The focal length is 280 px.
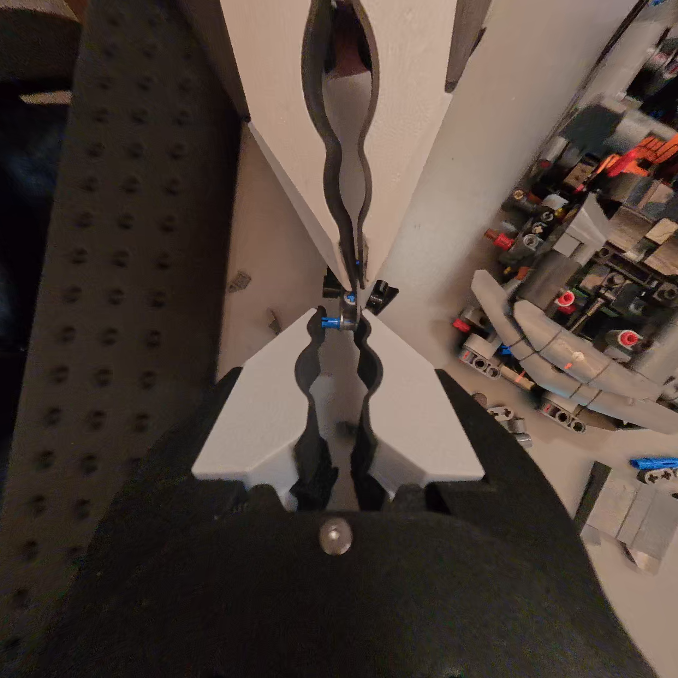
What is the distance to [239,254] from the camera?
0.583ft

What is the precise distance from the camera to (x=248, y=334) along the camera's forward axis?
0.171 m

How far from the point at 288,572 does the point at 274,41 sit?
0.399 feet

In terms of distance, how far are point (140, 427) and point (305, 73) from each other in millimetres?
165

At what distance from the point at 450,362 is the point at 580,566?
0.123 metres

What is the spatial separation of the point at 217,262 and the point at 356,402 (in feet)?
0.381

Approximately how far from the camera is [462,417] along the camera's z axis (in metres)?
0.077

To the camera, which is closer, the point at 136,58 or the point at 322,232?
the point at 322,232

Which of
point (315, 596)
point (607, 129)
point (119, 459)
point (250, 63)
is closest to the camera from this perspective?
point (315, 596)

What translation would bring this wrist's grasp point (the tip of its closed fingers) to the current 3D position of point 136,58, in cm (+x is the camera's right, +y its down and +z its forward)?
(-12.2, -15.3, 1.8)

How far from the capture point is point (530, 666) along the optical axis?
37 mm

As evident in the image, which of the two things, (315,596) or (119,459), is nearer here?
(315,596)

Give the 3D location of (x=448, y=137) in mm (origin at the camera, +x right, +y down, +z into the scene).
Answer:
(71, -130, 184)

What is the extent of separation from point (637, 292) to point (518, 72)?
164mm

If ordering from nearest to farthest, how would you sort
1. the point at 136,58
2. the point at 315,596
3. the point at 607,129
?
the point at 315,596 < the point at 607,129 < the point at 136,58

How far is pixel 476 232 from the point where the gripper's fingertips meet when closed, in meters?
0.101

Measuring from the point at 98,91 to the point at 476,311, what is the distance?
10.11 inches

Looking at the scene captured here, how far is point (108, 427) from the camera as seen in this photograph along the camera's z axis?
14.6cm

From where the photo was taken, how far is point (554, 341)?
0.413 feet

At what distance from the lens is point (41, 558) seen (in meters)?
0.139

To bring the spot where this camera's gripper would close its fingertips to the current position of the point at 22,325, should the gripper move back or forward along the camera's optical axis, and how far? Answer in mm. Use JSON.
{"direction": "forward", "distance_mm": 37}

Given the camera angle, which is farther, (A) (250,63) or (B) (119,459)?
(B) (119,459)

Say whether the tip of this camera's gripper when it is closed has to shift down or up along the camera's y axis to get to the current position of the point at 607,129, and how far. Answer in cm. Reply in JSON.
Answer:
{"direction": "up", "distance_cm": 6.7}

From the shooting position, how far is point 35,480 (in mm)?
143

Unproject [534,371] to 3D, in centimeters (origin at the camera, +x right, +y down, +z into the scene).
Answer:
(9.3, 1.6, 13.5)

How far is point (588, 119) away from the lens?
0.373 feet

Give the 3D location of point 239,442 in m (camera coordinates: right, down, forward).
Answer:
(-0.024, 0.025, 0.069)
